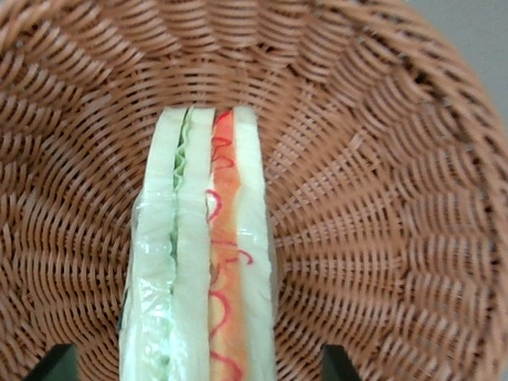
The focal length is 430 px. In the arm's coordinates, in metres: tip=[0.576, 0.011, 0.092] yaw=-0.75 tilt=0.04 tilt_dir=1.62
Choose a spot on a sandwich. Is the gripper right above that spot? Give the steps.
Sandwich: at (199, 297)
Going straight down, the gripper lands at: (203, 352)
Gap right in the picture ~ 0.002 m
Gap up in the picture ~ 0.028 m
Picture right, in the arm's axes = (cos(yaw), sin(yaw)) = (cos(-0.75), sin(-0.75)) = (0.732, -0.682)
Picture up, in the arm's axes = (-sin(yaw), cos(yaw)) = (0.682, 0.732)
Move = gap right * picture right + gap up * picture up = 0.002 * (0.732, -0.682) + 0.028 * (0.682, 0.732) = (0.021, 0.019) m
Goal = tip + move = (0.576, 0.011) + (0.021, 0.019) = (0.597, 0.030) m
Length of the move = sqrt(0.021**2 + 0.019**2) = 0.028 m
Lined up (within 0.02 m)? 0.028 >= 0.02, so no
